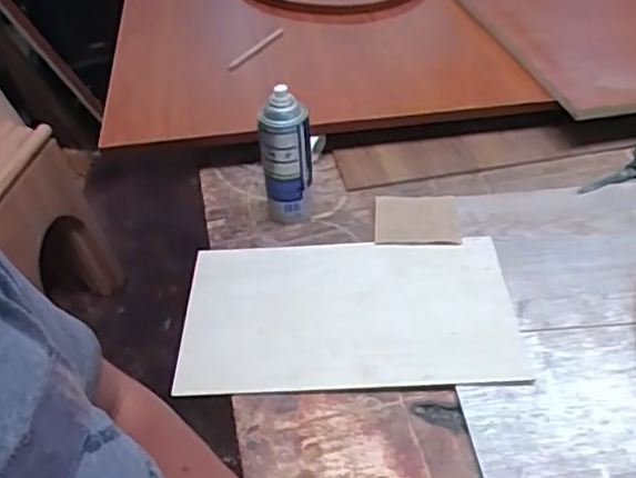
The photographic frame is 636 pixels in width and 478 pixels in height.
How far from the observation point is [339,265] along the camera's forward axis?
2.570 feet

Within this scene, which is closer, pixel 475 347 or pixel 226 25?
pixel 475 347

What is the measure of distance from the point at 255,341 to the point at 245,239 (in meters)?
0.17

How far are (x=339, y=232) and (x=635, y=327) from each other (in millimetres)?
368

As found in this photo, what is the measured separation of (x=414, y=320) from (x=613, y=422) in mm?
222

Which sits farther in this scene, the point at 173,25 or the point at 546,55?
the point at 173,25

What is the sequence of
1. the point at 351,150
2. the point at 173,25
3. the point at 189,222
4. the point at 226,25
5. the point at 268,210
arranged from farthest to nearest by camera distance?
the point at 189,222, the point at 173,25, the point at 226,25, the point at 351,150, the point at 268,210

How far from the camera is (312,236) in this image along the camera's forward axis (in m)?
0.84

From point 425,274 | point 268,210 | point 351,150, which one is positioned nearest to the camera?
point 425,274

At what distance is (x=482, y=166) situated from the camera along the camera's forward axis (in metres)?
0.93

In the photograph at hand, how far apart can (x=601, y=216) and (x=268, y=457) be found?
1.766 ft

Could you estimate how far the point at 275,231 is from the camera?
85.8cm

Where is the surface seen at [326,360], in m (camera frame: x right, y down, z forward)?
(0.010, 0.131, 0.678)

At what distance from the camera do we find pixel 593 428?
616mm

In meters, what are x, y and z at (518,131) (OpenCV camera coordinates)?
(0.305, -0.163, 0.959)

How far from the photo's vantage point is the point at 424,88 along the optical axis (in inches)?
39.59

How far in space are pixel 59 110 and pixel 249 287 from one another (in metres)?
1.86

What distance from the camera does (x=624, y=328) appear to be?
2.296ft

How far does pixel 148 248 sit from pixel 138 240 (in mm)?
81

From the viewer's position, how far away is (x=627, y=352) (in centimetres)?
67.8

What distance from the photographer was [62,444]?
241mm

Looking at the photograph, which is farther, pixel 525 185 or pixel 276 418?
pixel 525 185

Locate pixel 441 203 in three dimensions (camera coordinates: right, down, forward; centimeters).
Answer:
(16.8, -4.8, 86.1)
